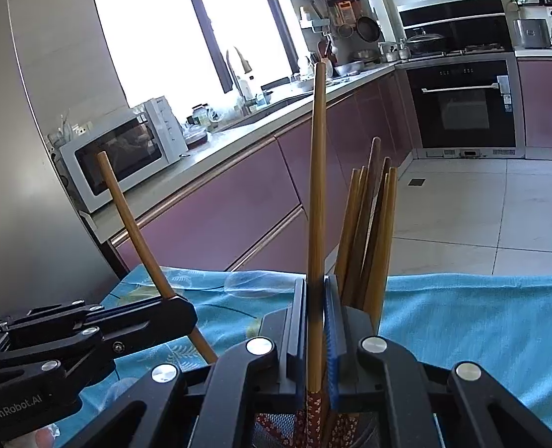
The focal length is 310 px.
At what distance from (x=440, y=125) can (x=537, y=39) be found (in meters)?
1.037

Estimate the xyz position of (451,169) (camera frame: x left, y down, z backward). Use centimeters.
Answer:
(-125.1, -38.9, -190.4)

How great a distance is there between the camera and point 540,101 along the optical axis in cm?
129.9

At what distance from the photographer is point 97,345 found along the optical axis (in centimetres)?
9.9

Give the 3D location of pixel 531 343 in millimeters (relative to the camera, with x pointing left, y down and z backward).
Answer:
(-221, 110, -183)

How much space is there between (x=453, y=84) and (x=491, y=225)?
1065 mm

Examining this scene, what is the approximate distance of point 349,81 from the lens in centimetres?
152.1

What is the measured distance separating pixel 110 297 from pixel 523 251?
1.547 metres

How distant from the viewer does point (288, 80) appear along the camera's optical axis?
2186 mm

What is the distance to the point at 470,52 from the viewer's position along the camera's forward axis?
1.506 m

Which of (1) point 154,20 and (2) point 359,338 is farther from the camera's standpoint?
(1) point 154,20

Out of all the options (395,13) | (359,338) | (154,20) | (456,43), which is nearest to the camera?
(359,338)

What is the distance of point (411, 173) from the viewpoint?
2072 mm

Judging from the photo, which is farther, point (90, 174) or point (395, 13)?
point (395, 13)

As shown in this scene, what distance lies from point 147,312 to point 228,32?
2.115m

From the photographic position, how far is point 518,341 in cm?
19.2

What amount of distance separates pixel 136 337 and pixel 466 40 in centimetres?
258.7

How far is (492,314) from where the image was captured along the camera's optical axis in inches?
9.02

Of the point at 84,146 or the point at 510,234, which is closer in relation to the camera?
the point at 84,146

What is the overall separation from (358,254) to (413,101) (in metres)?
2.249

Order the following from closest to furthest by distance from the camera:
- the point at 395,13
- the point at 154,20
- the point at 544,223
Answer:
the point at 544,223 < the point at 154,20 < the point at 395,13

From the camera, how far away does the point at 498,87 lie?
4.811ft

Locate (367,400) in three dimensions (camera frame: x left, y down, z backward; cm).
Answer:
(-2.2, 4.5, -6.6)
